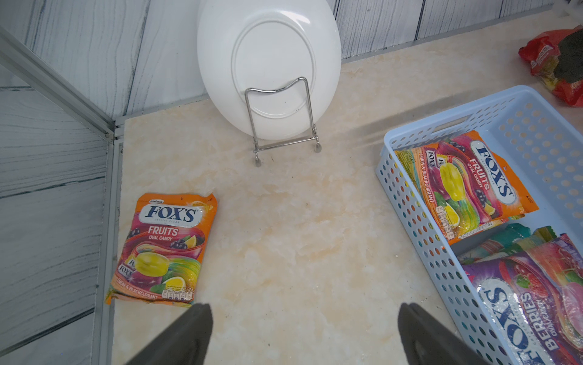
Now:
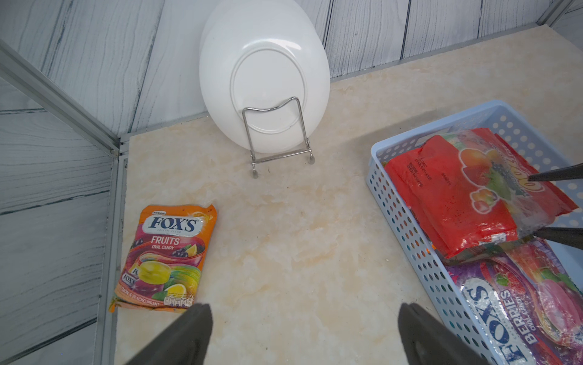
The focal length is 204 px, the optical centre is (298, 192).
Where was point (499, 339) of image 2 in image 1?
[518, 345]
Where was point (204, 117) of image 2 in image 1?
[204, 100]
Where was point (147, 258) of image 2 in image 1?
[144, 248]
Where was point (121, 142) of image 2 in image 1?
[116, 126]
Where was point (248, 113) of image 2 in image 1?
[251, 95]
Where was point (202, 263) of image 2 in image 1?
[201, 255]
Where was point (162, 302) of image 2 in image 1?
[160, 295]
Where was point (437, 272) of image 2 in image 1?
[452, 271]
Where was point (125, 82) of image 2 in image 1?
[118, 59]
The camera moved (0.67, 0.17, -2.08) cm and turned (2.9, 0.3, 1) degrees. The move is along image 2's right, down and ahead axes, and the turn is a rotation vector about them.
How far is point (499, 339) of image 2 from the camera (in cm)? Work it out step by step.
Match in image 1: (518, 345)
Lens distortion: small, but non-square pixels can throw off triangulation
Depth by eye ≈ 23.1 cm
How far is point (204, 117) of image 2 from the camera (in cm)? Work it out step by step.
Match in image 1: (204, 100)
Lens distortion: small
Corrected for the turn = (204, 100) rotated by (-2.9, -0.3, -1) degrees = (203, 114)
Disparity in y = 114 - 117 = -3 px, too small to triangulate
Depth by eye ≈ 46.0 cm
